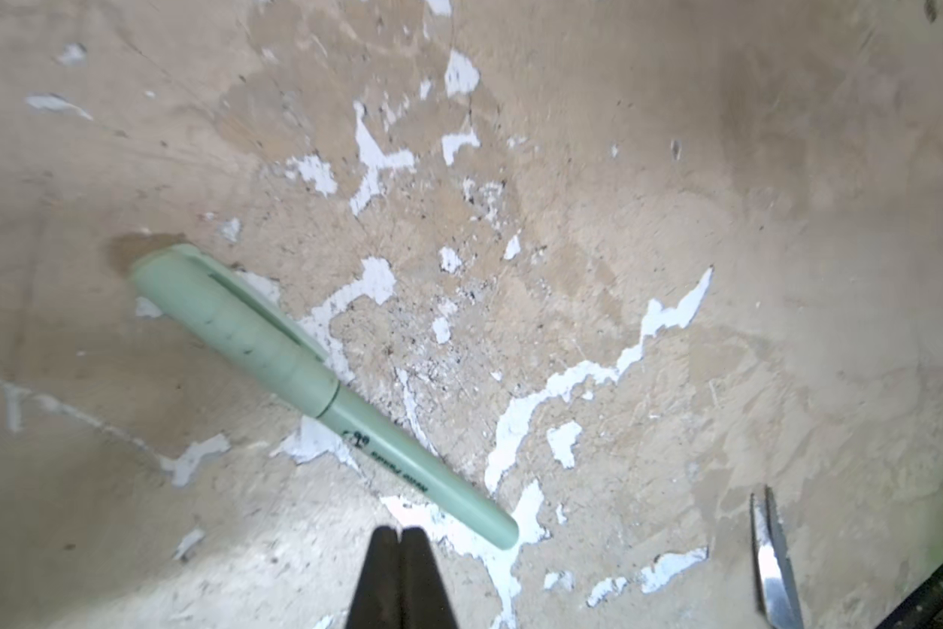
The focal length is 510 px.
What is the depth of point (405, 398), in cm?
15.7
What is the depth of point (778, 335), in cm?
24.6
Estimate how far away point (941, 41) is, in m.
0.349
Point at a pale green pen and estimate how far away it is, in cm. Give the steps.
Location: (304, 390)
Edges: (120, 237), (512, 517)
Apparent span = √((512 − 120)² + (517 − 237)²) = 482 px
Real span ≈ 14.5 cm
Depth = focal length × real span ÷ apparent span = 510 × 14.5 ÷ 482 = 15.3 cm
